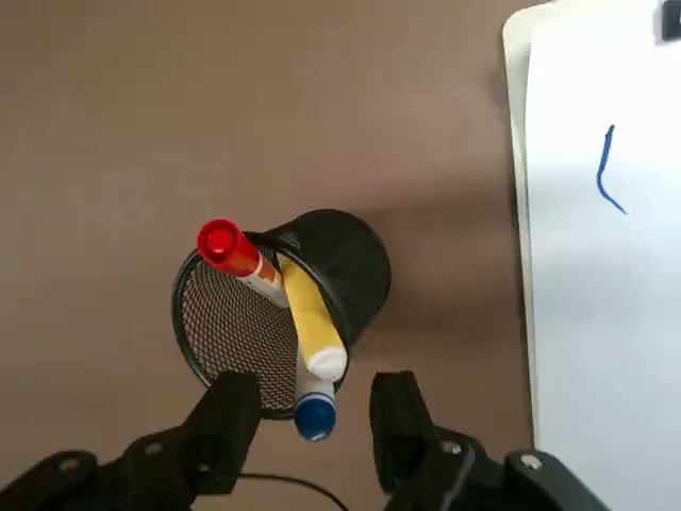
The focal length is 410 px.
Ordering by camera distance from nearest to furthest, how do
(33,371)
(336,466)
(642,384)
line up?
(642,384) < (336,466) < (33,371)

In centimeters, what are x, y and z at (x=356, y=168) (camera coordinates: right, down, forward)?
(0.8, -5.4, 24.5)

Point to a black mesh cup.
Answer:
[350, 265]

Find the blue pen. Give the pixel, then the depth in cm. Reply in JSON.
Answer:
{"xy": [314, 412], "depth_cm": 14.4}

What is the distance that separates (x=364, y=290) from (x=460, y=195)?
7.8cm

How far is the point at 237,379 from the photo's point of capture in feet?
0.425

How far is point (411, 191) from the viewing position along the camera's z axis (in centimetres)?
23.8

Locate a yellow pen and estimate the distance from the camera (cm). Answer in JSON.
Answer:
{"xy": [312, 319], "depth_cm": 17.1}

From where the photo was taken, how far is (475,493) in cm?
9.0

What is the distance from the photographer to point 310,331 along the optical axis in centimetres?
16.5

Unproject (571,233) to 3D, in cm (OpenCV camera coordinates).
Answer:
(12.0, -1.4, 21.5)

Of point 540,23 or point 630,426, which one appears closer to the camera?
point 540,23

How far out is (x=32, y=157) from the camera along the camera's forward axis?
12.79 inches

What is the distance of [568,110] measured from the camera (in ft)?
0.660

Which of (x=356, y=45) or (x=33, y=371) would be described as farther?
(x=33, y=371)

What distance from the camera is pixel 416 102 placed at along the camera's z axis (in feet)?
0.739

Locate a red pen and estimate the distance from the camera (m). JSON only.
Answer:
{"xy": [239, 257], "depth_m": 0.146}

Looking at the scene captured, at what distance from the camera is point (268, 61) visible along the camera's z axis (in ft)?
0.805

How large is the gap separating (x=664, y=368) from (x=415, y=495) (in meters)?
0.209

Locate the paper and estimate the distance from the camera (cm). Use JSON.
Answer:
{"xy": [605, 319], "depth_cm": 22.1}

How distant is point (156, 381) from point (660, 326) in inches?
14.01

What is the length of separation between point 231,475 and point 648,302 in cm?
21.9
